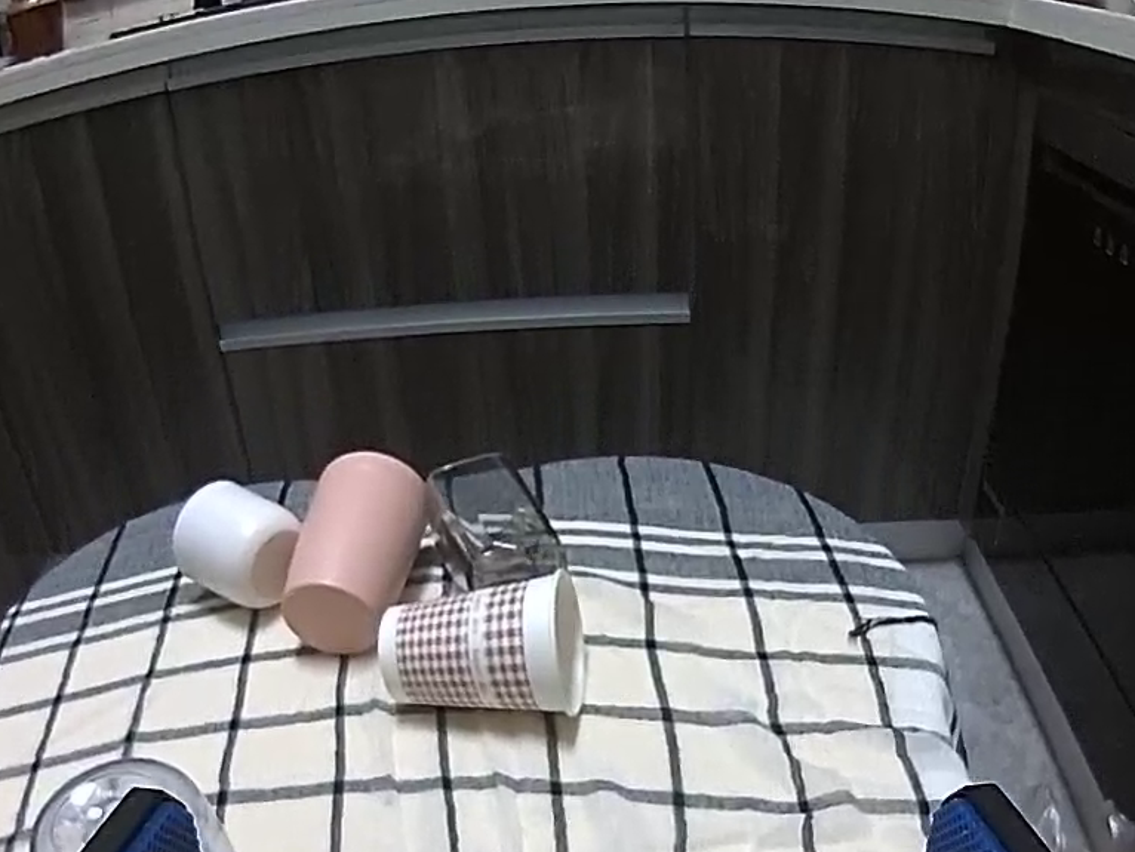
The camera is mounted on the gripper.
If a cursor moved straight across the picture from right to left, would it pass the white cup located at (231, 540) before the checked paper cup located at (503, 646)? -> no
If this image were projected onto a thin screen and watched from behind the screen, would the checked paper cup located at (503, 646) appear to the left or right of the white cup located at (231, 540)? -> left
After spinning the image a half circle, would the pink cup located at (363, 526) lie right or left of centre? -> right
